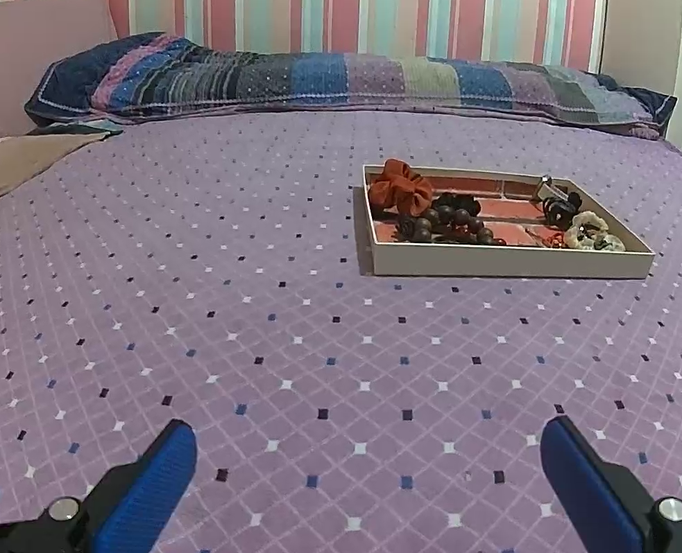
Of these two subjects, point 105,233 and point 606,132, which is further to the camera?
point 606,132

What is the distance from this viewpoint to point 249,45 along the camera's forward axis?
1663 millimetres

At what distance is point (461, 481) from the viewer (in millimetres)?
215

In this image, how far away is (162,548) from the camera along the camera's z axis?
18.1cm

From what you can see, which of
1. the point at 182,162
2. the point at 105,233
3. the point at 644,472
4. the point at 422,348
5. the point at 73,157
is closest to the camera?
the point at 644,472

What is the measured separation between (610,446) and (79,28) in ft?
6.751

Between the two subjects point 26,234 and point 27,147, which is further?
point 27,147

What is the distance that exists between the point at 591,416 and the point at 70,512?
0.298m

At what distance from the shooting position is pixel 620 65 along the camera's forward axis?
1.383 m

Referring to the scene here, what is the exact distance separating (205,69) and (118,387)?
4.091ft

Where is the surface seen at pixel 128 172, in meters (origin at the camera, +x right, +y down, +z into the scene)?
(-0.404, -0.198, 0.723)

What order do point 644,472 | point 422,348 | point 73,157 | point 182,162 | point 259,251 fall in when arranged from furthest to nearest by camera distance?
point 73,157 → point 182,162 → point 259,251 → point 422,348 → point 644,472

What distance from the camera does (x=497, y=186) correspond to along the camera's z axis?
0.608m

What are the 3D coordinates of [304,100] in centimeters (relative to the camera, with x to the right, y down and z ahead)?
(-10.7, -50.2, 114.9)

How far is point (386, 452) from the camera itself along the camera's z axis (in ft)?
0.776

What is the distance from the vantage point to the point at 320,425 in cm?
25.6

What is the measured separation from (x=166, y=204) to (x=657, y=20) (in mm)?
1737

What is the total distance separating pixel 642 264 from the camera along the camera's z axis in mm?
403

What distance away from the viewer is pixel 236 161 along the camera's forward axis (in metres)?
0.745

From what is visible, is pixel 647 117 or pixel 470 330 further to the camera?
pixel 647 117

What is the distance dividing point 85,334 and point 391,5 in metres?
1.766

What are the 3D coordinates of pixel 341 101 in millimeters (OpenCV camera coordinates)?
(-4, -498, 1146)

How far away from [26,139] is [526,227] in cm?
121.2
